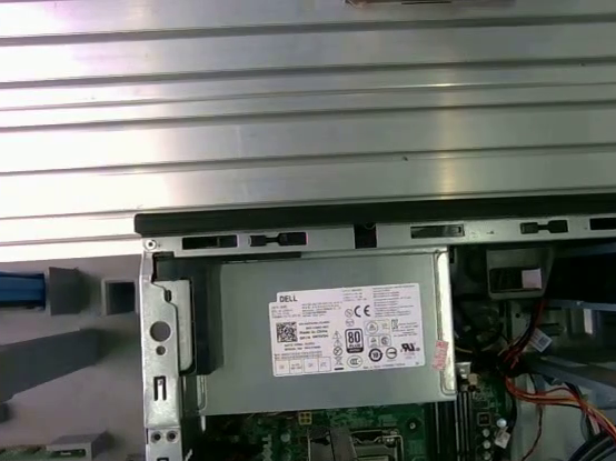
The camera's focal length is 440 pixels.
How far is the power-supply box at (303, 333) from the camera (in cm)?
22.3
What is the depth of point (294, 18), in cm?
38.8
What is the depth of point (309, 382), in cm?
22.1
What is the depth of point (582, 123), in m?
0.39
